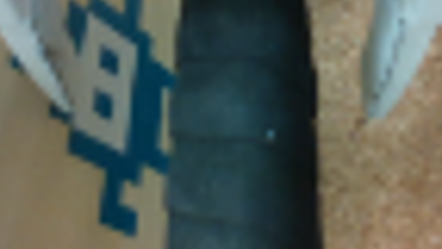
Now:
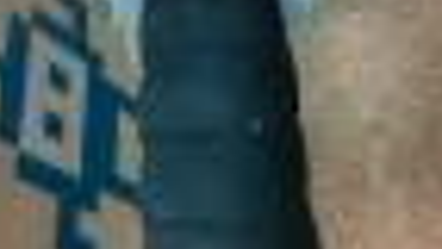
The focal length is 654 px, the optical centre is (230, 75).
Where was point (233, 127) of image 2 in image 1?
moved
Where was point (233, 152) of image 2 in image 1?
moved
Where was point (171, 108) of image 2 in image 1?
moved
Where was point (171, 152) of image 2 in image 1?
moved
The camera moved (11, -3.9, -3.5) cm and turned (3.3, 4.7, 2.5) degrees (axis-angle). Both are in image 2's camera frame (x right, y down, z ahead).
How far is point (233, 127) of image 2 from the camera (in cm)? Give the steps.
Match in image 1: it moved, so can't triangulate
Depth by eye ≈ 12.4 cm
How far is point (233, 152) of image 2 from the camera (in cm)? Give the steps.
Match in image 1: it moved, so can't triangulate
Depth by eye ≈ 12.2 cm
